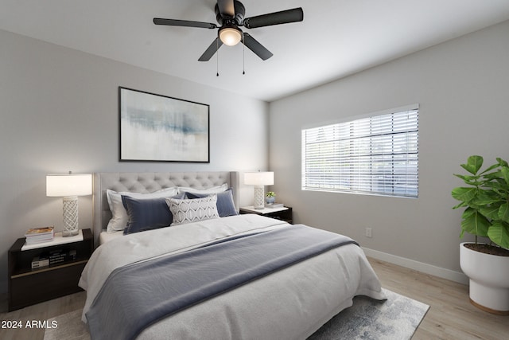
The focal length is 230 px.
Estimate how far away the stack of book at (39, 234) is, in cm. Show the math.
Edge pixels: (25, 237), (54, 233)
Actual size ≈ 28.2 cm
Apparent size = sqrt((54 - 25)^2 + (237 - 233)^2) = 29 px
Distance = focal length * actual size / apparent size = 230 * 28.2 / 29 = 223.7 cm
